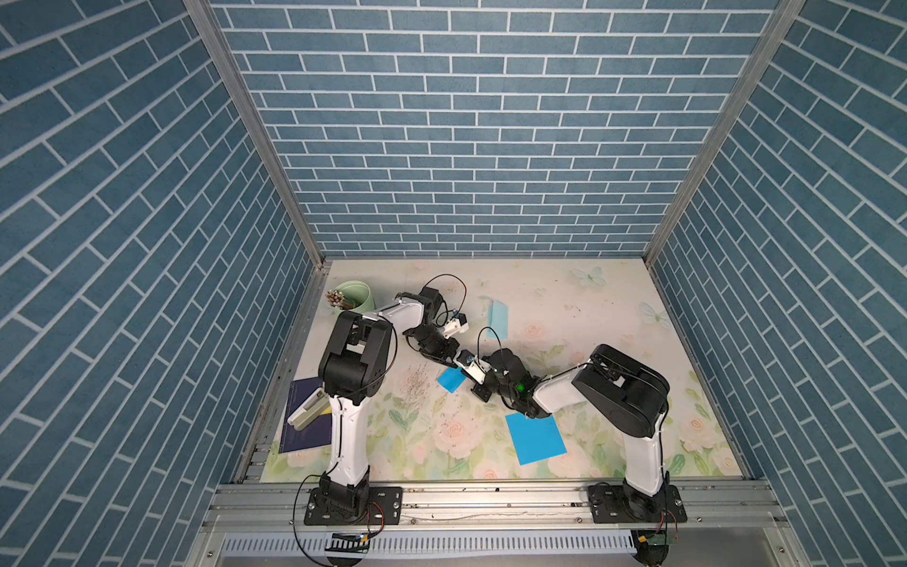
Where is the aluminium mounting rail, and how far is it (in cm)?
(425, 507), 76.2 cm
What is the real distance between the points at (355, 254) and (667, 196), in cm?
105.4
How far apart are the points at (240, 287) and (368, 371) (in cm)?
51.2
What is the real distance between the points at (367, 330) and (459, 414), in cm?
40.0
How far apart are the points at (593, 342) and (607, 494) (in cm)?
39.5
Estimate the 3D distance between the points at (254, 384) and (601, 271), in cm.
110.2
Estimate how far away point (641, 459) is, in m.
0.587
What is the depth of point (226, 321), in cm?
79.9
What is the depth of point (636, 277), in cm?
120.5
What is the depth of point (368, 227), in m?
1.165
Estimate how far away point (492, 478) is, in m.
0.789
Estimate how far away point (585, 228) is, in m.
1.176
